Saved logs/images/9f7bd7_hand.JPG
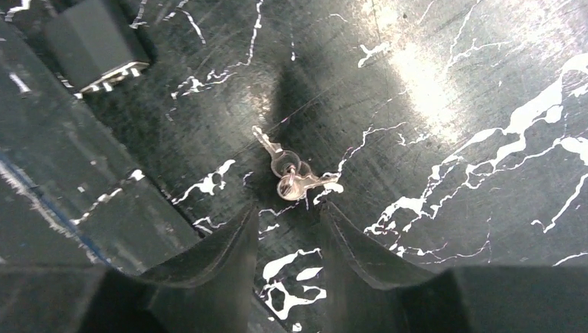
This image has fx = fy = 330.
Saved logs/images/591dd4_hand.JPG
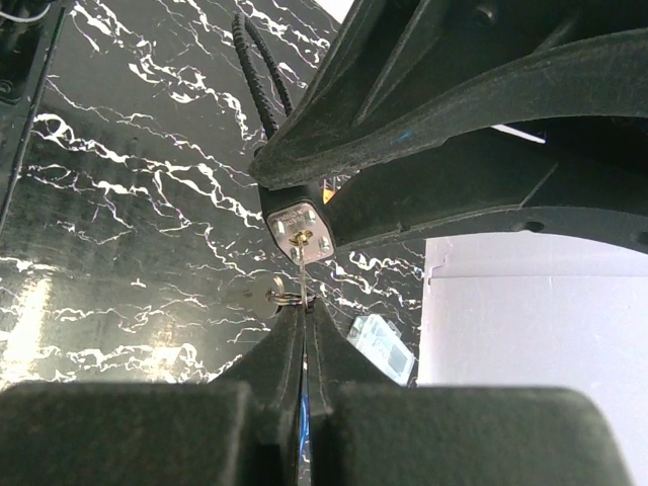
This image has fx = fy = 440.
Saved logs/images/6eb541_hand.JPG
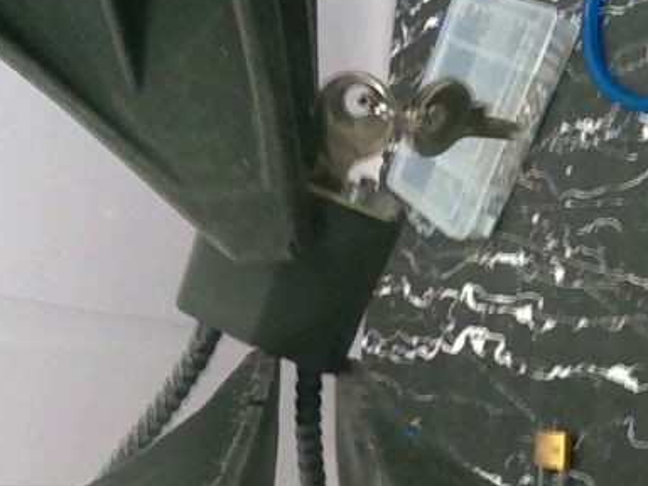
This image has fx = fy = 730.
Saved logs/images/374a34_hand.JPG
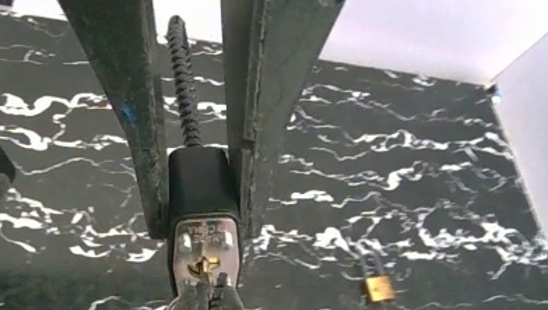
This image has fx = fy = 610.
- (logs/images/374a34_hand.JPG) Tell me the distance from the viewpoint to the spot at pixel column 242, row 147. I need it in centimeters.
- 14.3 cm.
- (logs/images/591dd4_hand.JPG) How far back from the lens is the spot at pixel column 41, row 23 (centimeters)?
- 41.0 cm.
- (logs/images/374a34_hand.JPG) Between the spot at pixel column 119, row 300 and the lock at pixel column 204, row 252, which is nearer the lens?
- The lock at pixel column 204, row 252.
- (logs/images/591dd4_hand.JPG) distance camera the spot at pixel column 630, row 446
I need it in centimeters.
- 62.0 cm.
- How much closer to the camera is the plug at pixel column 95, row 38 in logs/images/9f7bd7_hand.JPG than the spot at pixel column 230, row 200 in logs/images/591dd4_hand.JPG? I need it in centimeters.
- 41.6 cm.
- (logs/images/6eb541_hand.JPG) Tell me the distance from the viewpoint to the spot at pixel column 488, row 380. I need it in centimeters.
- 63.3 cm.
